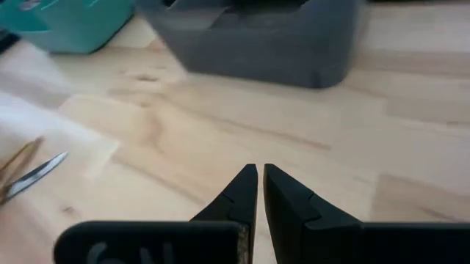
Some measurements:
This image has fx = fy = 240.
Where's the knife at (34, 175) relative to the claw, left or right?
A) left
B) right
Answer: A) left
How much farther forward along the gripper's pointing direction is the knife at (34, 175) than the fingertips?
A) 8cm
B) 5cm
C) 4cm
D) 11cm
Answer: D) 11cm
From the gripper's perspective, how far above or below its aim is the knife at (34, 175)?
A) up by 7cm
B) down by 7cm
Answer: B) down by 7cm
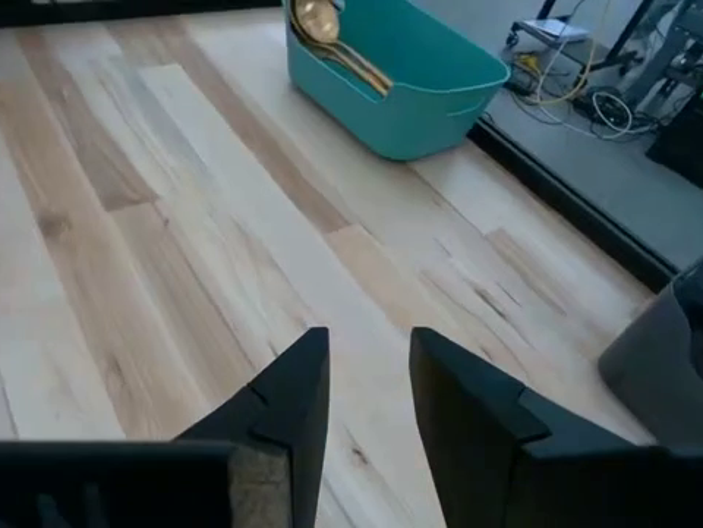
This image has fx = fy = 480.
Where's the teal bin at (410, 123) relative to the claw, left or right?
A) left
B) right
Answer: B) right
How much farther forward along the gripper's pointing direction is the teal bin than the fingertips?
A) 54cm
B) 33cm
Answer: B) 33cm
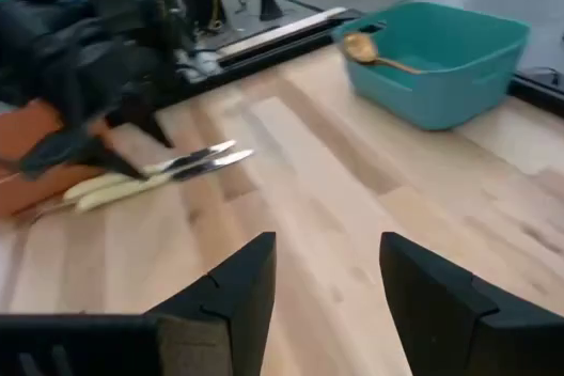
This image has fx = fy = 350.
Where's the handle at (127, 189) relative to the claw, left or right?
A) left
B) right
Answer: A) left
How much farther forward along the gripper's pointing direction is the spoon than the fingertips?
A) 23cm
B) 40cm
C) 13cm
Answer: B) 40cm
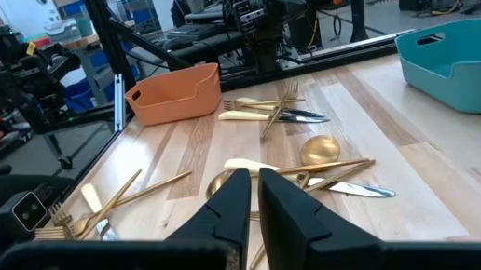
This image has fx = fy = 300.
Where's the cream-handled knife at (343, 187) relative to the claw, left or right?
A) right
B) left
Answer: A) right
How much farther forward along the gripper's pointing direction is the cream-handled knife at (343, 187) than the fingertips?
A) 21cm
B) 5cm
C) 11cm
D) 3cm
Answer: A) 21cm
